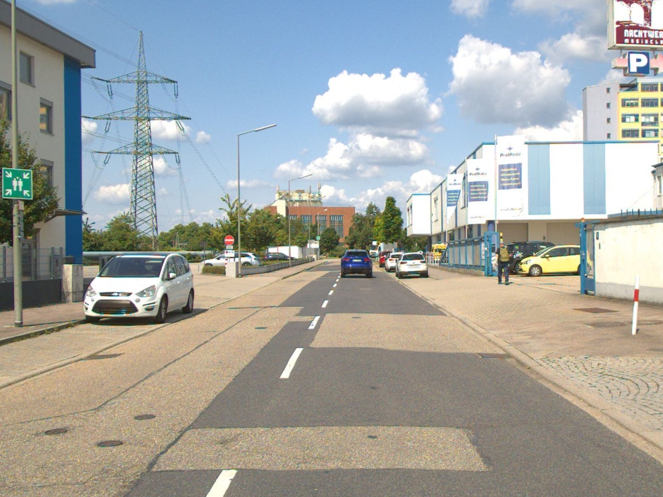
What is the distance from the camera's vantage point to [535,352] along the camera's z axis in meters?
11.7

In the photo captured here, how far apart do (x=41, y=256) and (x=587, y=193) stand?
153 ft

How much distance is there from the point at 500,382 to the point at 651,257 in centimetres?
964

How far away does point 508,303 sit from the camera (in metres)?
20.7

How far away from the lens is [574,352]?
1125 cm

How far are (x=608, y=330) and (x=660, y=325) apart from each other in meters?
1.12

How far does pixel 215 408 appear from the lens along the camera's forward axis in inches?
299

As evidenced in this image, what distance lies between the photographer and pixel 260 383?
355 inches

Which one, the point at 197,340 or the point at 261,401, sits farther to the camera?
the point at 197,340

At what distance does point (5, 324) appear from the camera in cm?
1697

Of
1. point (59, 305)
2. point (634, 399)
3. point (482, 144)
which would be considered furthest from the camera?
point (482, 144)

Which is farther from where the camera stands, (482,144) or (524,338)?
(482,144)

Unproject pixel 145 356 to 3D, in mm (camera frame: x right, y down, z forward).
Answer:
(-3112, 1728, 12273)

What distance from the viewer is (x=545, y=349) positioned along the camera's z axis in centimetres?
1186

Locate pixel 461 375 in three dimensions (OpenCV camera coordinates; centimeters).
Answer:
(178, 166, 981)

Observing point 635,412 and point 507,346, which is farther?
point 507,346

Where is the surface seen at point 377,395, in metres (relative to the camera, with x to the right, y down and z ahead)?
(0.52, 1.57, 8.13)

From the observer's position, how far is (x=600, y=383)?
898cm

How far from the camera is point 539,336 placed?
1332cm

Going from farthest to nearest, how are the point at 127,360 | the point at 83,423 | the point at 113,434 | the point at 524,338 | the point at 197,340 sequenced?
the point at 197,340
the point at 524,338
the point at 127,360
the point at 83,423
the point at 113,434

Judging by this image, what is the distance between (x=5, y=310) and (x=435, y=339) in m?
11.6

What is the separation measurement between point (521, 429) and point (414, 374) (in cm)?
293

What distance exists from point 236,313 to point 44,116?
2402 cm
